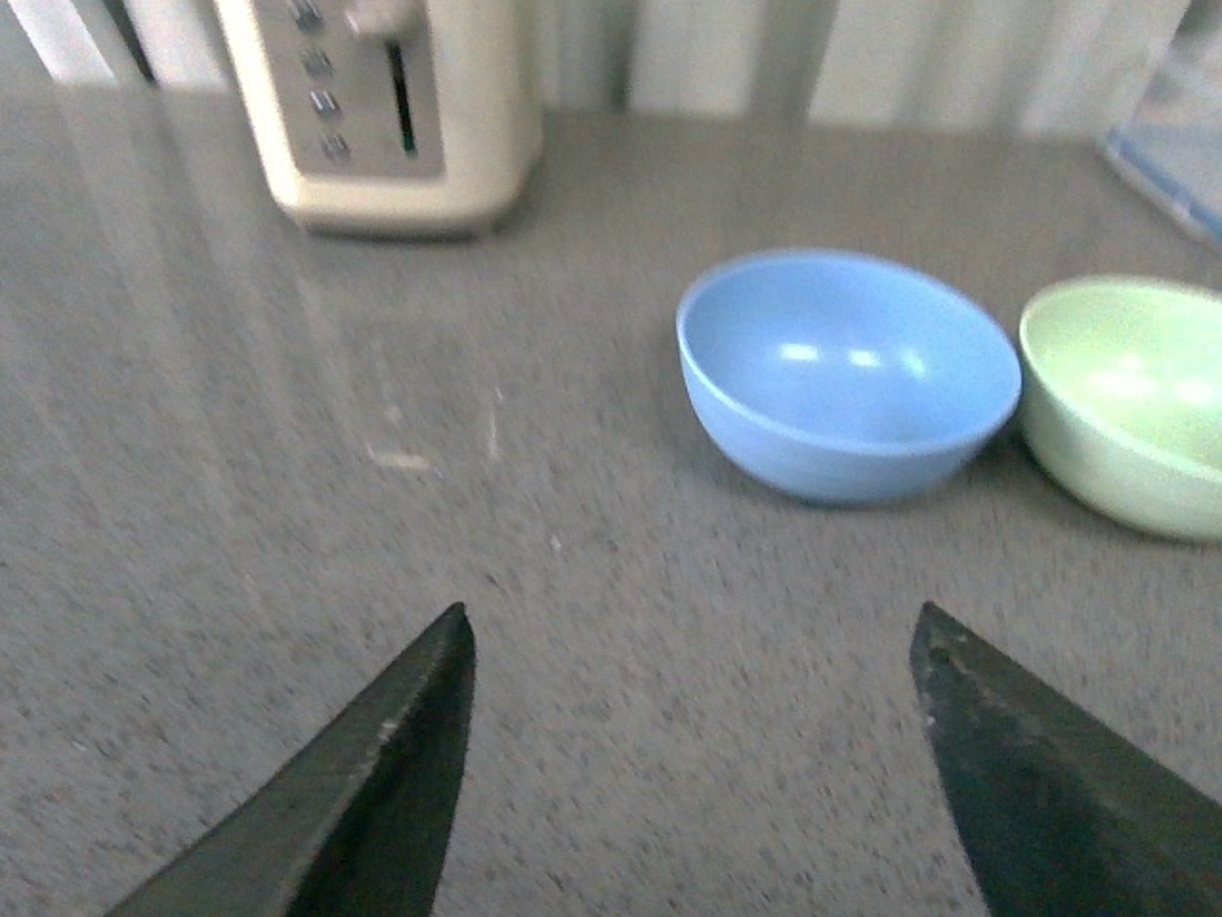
What is the distance between the camera and the blue bowl at (x=850, y=381)? Measure in m. Format: JSON -> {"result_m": 0.353}
Give the 3D distance separating the blue bowl at (x=850, y=381) and the green bowl at (x=1121, y=352). Measure in m. Format: JSON -> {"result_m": 0.133}
how wide the blue bowl at (x=850, y=381) is? Measure in m. Format: JSON -> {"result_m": 0.129}
the depth at the green bowl at (x=1121, y=352)? Measure in m. Format: JSON -> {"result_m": 0.359}
